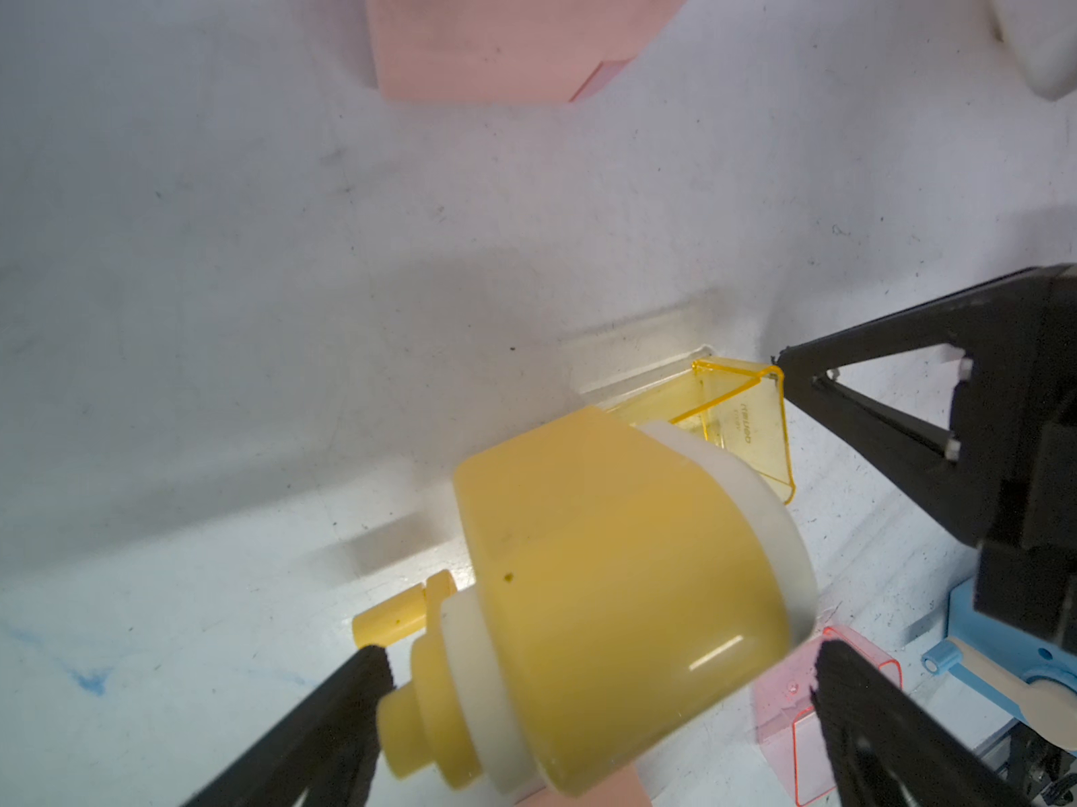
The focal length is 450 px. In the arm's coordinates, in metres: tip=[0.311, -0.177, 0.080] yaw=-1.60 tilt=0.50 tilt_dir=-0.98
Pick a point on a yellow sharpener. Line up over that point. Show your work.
Yellow sharpener: pixel (615, 601)
Where the gripper would land: (578, 659)
Offset right in the image ≈ -0.001 m
Offset up in the image ≈ 0.021 m
Image right, in the arm's axes = (cos(yaw), sin(yaw)) = (cos(-1.60), sin(-1.60)) = (-0.029, -1.000)
Image up, in the arm's axes = (-sin(yaw), cos(yaw)) = (1.000, -0.029)
Move = offset right × image right + offset up × image up = -0.001 × (-0.029, -1.000) + 0.021 × (1.000, -0.029) = (0.021, 0.000) m
New position = tip + move = (0.311, -0.177) + (0.021, 0.000) = (0.332, -0.177) m
Distance to move = √(0.021² + 0.000²) = 0.021 m
Lined up already (within 0.02 m)? 0.021 ≥ 0.02, so no
